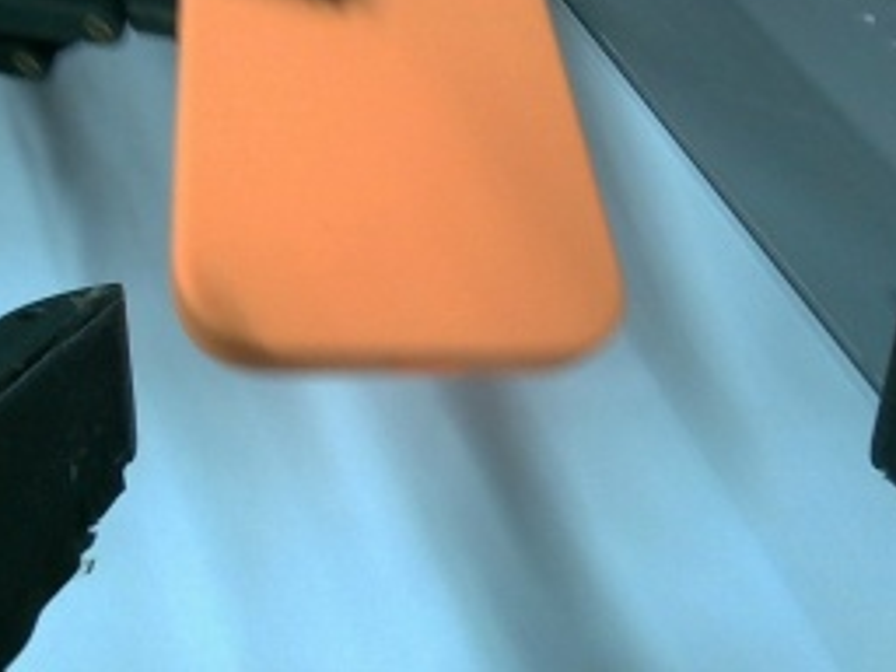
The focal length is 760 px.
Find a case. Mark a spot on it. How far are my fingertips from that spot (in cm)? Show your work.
Where the fingertips would meet: at (486, 296), depth ≈ 11.2 cm
Case: at (386, 166), depth ≈ 12.4 cm
Ahead = object depth - fingertip depth = 12.4 - 11.2 = 1.2 cm
Right of the fingertips ≈ -1.5 cm
Down from the fingertips ≈ -2.0 cm
Distance = √(ahead² + right² + down²) = √(1.2² + (-1.5)² + (-2.0)²) = 2.8 cm
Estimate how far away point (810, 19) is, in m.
0.214
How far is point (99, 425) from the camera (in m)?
0.078
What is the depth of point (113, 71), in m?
0.240
